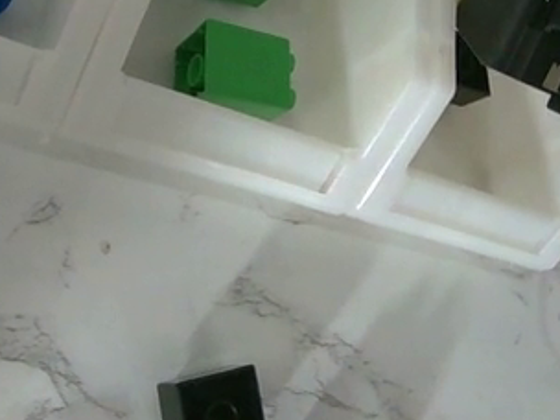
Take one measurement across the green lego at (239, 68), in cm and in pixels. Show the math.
Physical size ~ 5.0 cm
Opposite edges: (176, 51), (289, 82)
Size in pixels = sqrt((289 - 176)**2 + (82 - 51)**2) = 117 px
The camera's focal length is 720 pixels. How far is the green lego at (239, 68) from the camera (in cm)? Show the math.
Depth = focal length * physical size / size in pixels = 720 * 5.0 / 117 = 30.8 cm
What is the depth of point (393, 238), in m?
0.342
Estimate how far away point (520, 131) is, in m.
0.375
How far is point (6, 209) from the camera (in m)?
0.258
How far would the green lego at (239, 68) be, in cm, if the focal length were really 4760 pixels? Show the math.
Depth = focal length * physical size / size in pixels = 4760 * 5.0 / 117 = 203.4 cm
